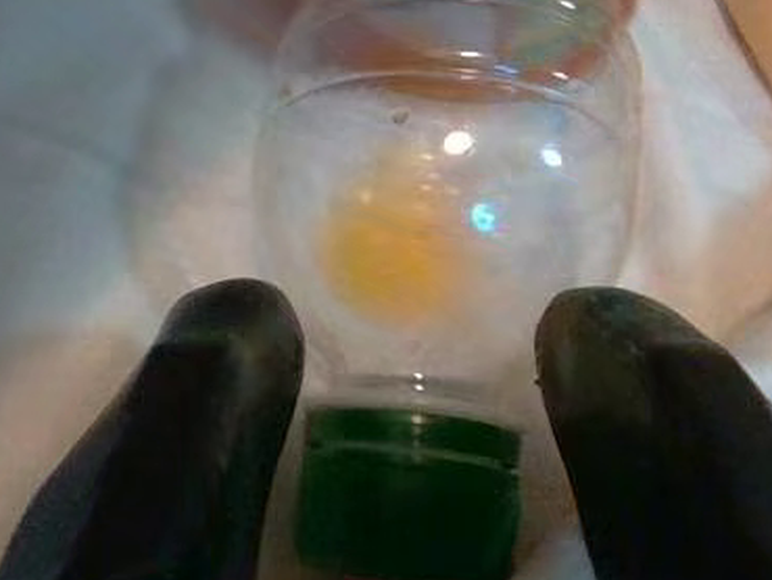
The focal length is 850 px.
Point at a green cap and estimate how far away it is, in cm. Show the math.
Pixel: (405, 491)
Endpoints: (298, 482), (520, 509)
Apparent span = √((520 − 298)² + (509 − 482)²) = 224 px
True span ≈ 2.9 cm
Depth = focal length × true span ÷ apparent span = 850 × 2.9 ÷ 224 = 11.0 cm
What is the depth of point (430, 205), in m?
0.115
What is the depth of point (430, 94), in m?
0.112
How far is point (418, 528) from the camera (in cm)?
10.5
